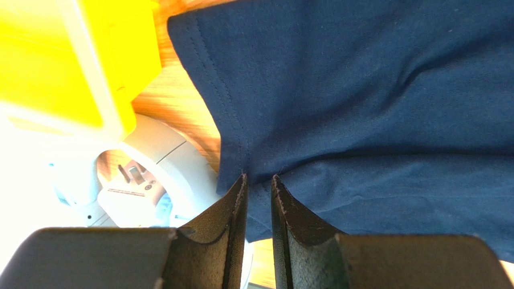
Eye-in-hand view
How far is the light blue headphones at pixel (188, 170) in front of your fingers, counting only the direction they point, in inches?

1.0 in

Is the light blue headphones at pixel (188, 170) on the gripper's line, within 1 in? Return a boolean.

False

